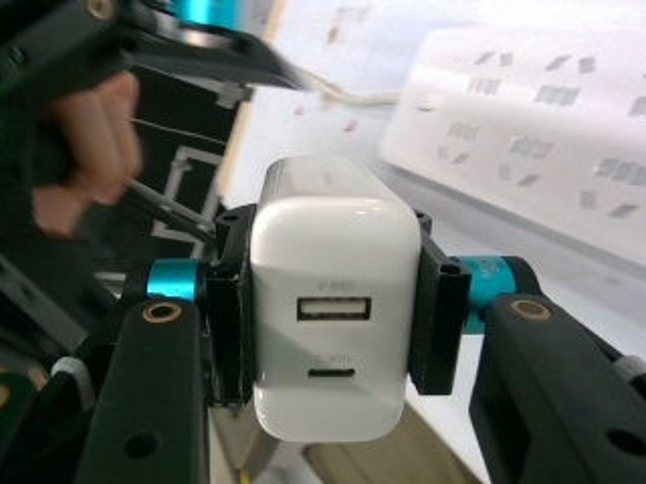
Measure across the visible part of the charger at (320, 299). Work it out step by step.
Real size ≈ 3.2 cm
Endpoints: (255, 299), (412, 299)
Apparent size = 412 − 255 = 157 px
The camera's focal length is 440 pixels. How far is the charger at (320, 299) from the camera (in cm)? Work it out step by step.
Depth = focal length × real size / apparent size = 440 × 3.2 / 157 = 9.0 cm
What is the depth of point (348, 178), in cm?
9.8
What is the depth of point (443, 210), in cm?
27.6
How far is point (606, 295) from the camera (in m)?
0.192
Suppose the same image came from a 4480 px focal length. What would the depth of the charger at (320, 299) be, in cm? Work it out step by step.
Depth = focal length × real size / apparent size = 4480 × 3.2 / 157 = 91.3 cm
